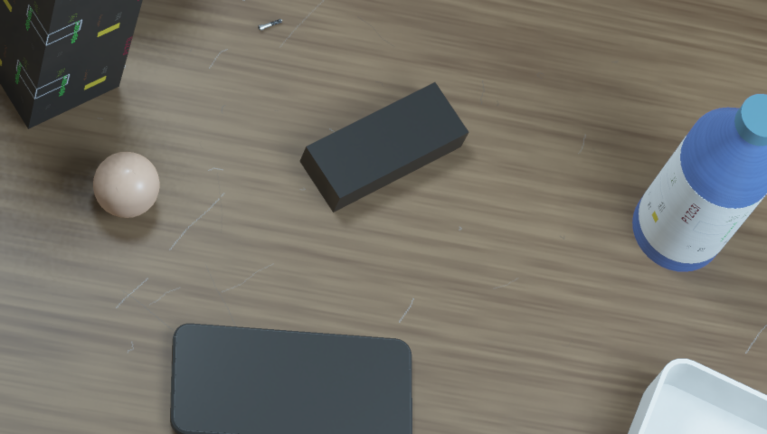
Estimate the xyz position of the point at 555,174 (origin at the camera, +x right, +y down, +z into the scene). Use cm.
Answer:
(11.7, -2.9, 183.6)

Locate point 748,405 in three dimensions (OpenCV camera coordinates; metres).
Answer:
(0.239, 0.124, 1.769)

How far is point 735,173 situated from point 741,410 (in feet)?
0.57

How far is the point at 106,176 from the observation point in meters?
1.73

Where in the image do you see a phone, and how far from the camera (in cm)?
(288, 382), 172.5 cm

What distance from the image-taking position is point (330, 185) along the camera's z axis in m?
1.77

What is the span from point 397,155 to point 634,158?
0.576 ft

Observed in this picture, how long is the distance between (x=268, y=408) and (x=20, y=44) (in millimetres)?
278

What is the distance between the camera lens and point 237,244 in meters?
1.77

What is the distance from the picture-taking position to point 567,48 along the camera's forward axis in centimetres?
187.9

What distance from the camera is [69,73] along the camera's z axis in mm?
1722

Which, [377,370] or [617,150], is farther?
[617,150]

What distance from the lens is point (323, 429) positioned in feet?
5.63

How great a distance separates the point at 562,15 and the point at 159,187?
1.052ft

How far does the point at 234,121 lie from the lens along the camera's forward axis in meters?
1.80

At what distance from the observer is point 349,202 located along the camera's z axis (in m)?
1.79

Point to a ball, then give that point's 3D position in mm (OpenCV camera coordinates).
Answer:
(126, 184), at (-164, -20, 1721)

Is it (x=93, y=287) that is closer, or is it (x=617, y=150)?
(x=93, y=287)
